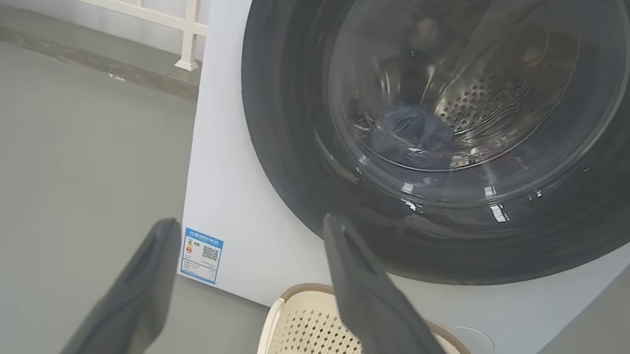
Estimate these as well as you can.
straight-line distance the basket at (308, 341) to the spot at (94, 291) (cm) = 37
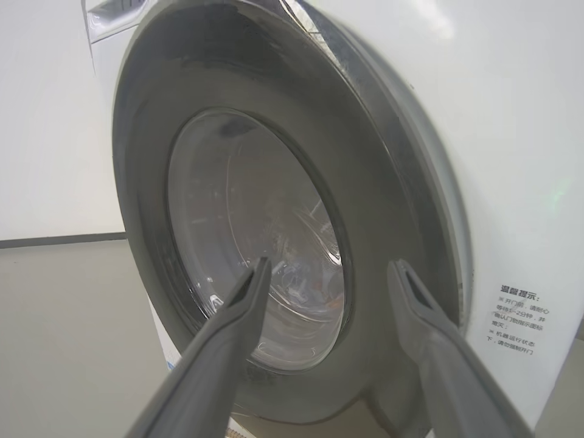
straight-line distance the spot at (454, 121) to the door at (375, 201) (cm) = 7
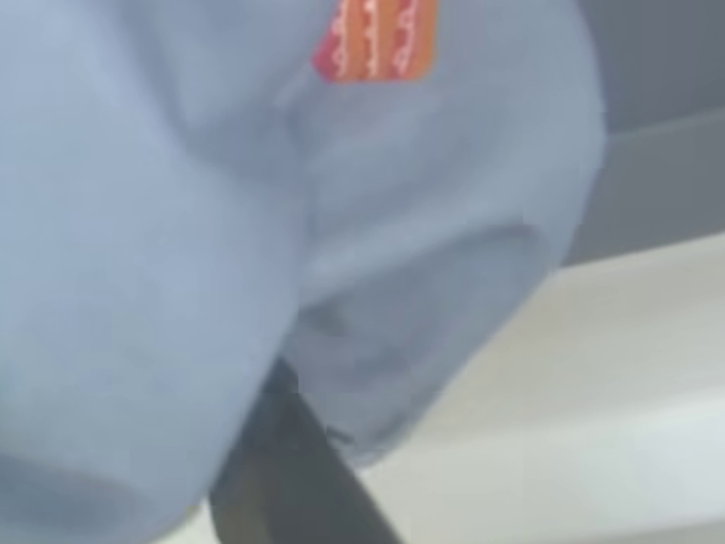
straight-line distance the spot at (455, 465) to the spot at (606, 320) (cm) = 5
